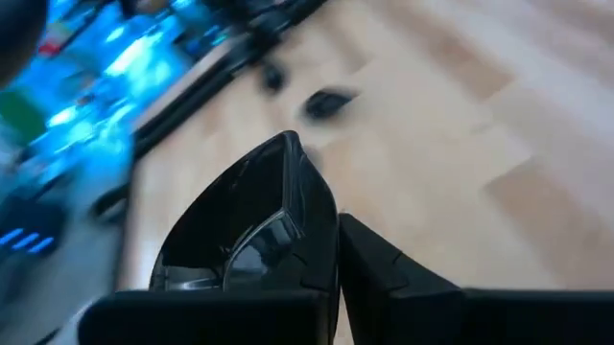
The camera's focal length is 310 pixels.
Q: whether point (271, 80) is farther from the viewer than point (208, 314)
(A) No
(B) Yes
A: B
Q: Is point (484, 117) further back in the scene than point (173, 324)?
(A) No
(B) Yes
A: B
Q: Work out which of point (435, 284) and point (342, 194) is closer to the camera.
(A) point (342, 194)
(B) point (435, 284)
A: B
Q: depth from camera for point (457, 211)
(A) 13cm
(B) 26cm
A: B
